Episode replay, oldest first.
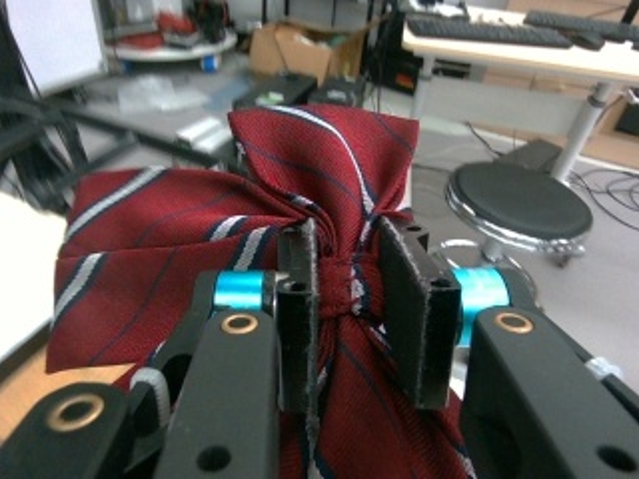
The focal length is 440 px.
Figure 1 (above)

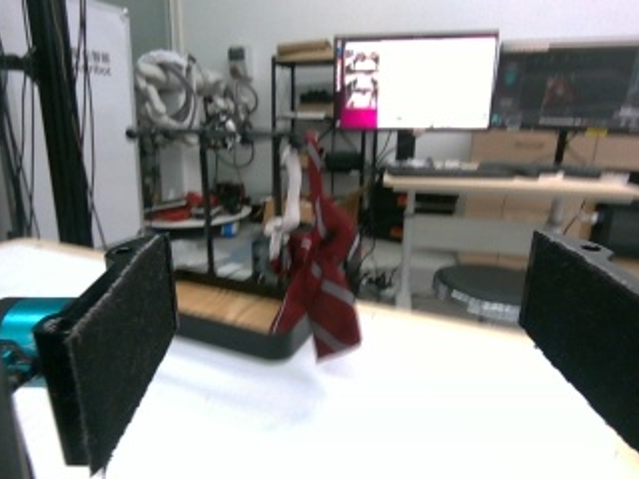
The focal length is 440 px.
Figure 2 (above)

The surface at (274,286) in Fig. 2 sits 47.0 centimetres from the camera.
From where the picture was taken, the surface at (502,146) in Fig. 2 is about 238.2 centimetres away.
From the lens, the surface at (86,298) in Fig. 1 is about 10.2 centimetres away.
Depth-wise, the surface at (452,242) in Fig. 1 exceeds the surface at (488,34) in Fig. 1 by 17.7 centimetres.
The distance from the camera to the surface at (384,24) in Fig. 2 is 293.5 centimetres.
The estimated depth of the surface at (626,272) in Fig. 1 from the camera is 152.9 centimetres.
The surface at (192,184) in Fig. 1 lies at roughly 11.7 centimetres from the camera.
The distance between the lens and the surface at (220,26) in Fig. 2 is 334.5 centimetres.
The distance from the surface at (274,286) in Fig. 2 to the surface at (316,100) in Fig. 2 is 291.2 centimetres.
